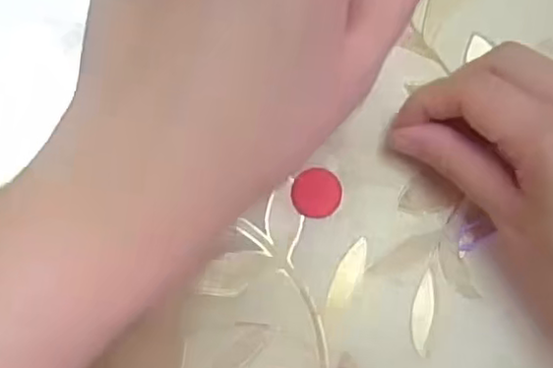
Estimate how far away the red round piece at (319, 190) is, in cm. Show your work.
Opposite edges: (290, 193), (342, 193)
Real size ≈ 2.4 cm
Size in pixels = 342 − 290 = 52 px
Focal length ≈ 680 px
Distance = focal length × real size ÷ size in pixels = 680 × 2.4 ÷ 52 = 31.4 cm
